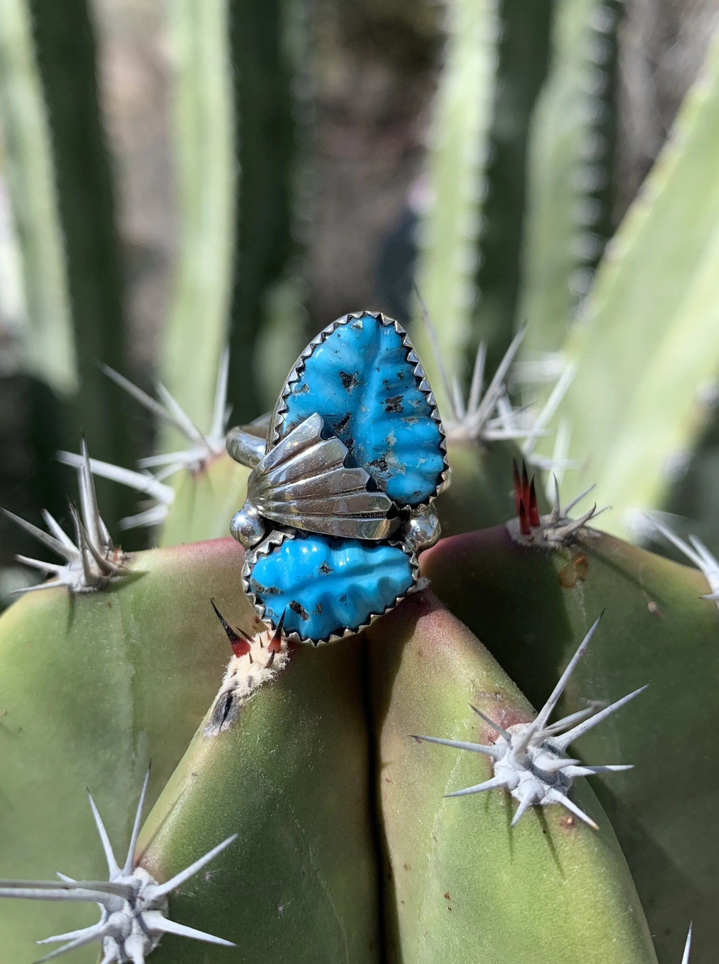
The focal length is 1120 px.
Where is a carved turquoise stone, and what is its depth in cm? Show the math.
Pixel: (372, 407)
Edge pixels: (326, 337), (430, 495)
Span in the image = sqrt((430 - 326)**2 + (495 - 337)**2) = 189 px
True span ~ 2.2 cm
Depth = focal length * true span / span in the image = 1120 * 2.2 / 189 = 13.0 cm
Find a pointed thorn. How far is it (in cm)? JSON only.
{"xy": [232, 635], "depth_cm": 11.9}
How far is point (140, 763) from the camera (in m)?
0.127
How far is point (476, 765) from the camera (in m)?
0.112
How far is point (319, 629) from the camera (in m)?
0.120
